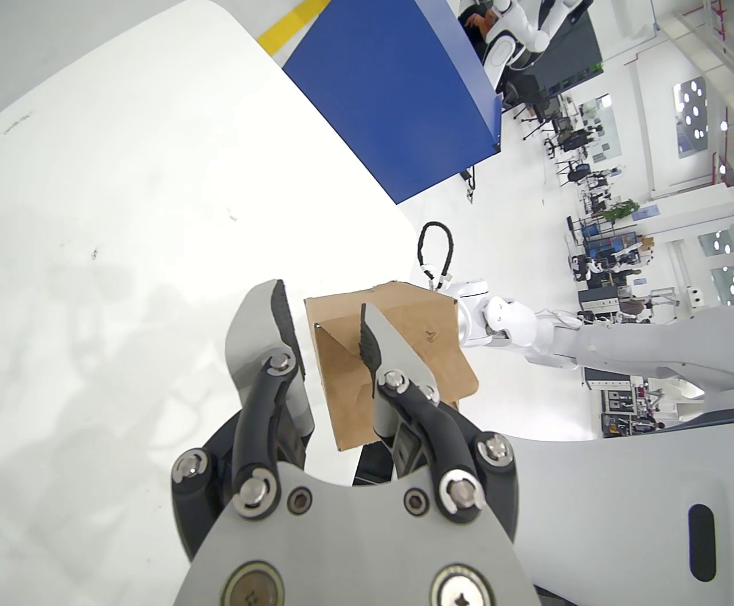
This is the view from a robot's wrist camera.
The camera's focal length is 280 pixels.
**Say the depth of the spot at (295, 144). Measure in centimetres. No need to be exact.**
approx. 46cm

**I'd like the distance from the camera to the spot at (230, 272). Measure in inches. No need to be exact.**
approx. 14in

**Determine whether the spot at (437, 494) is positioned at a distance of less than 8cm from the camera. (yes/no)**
yes

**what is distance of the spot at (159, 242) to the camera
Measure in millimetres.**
approx. 305mm

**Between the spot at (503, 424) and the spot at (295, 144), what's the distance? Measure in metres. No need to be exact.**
approx. 3.04m

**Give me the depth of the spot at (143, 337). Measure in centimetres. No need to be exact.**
approx. 28cm

